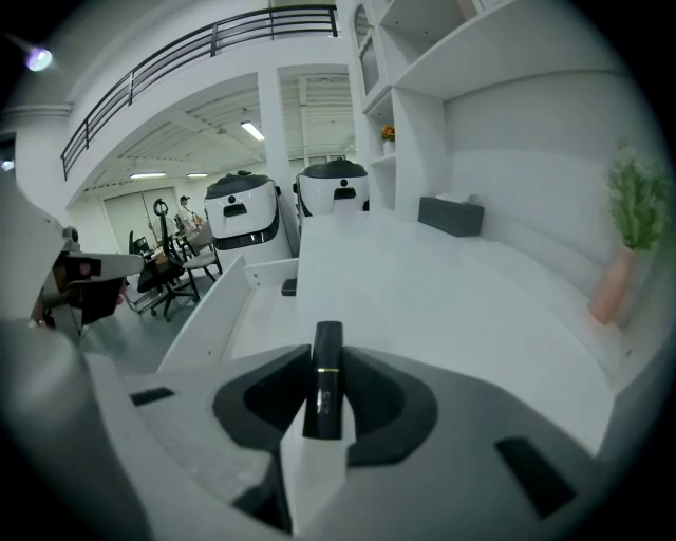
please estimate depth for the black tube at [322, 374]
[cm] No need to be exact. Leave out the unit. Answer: 10
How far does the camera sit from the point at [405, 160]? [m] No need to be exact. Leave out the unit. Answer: 0.47
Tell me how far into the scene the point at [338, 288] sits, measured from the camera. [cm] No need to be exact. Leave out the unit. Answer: 24
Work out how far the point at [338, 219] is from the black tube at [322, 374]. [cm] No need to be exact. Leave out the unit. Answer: 66
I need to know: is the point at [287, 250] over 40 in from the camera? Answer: yes
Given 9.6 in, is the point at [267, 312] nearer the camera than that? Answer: no
